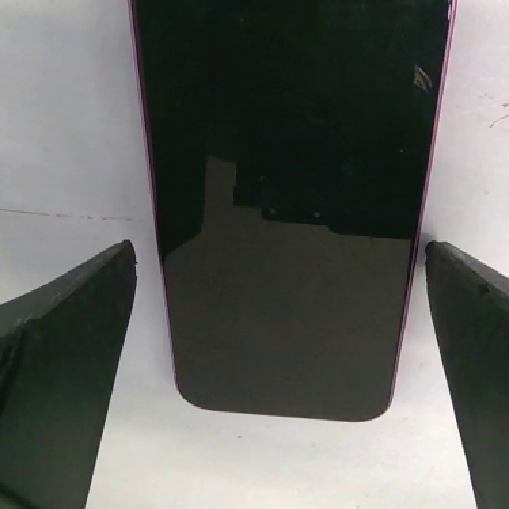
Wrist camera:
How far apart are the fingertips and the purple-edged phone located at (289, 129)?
3.6 centimetres.

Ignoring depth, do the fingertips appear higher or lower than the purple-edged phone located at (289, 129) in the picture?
Lower.

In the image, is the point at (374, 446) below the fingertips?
Yes.

